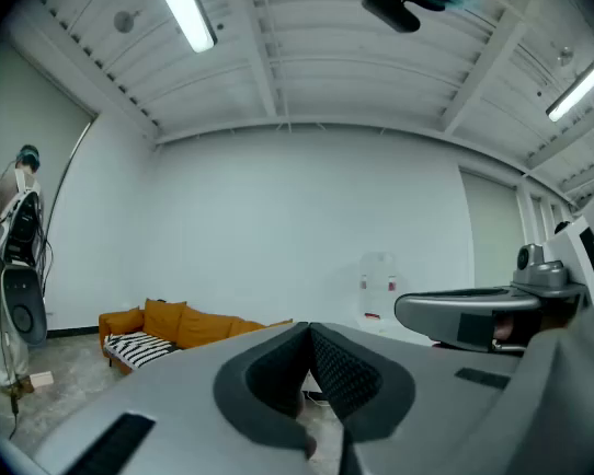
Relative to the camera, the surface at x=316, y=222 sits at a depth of 4.8 ft.
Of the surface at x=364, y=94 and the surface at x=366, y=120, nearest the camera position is the surface at x=364, y=94.
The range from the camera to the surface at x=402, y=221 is 4.5 ft.
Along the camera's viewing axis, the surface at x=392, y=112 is 4.6 ft out.
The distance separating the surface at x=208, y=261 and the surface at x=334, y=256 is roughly 3.9 ft.
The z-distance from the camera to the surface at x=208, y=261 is 4.9 ft.
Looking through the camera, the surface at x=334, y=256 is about 4.5 ft away.
